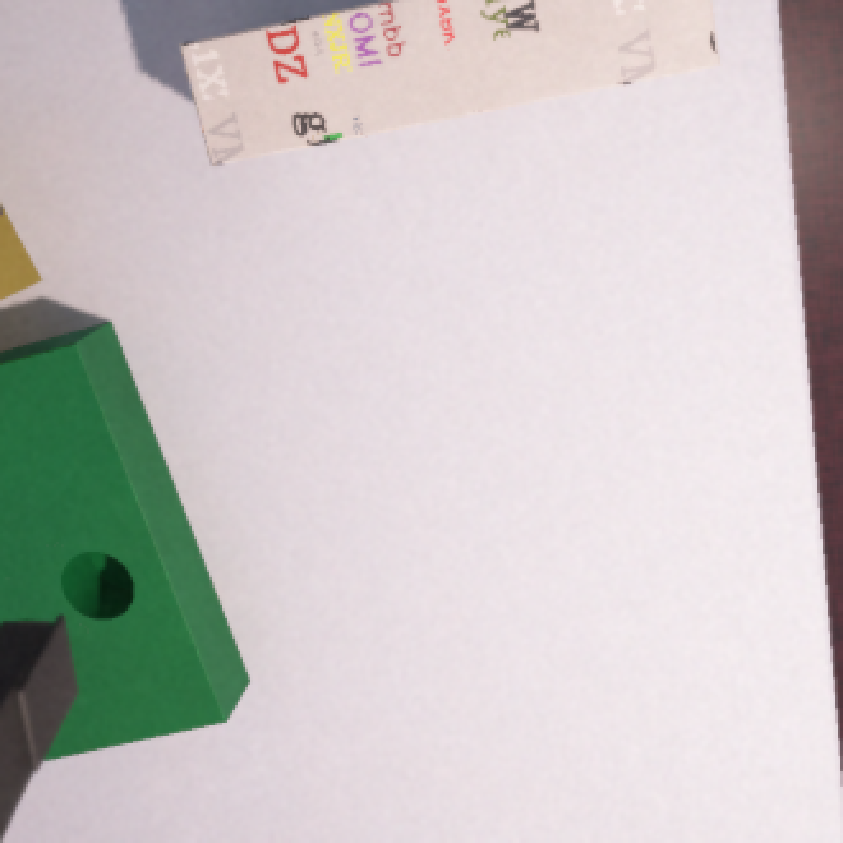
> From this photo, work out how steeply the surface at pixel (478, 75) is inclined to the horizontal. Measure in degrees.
0 deg
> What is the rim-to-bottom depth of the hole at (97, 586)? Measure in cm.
2 cm
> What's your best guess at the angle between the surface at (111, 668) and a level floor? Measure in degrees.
0 deg
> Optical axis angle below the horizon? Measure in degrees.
69 deg
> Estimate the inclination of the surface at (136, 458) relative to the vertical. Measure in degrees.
1 deg
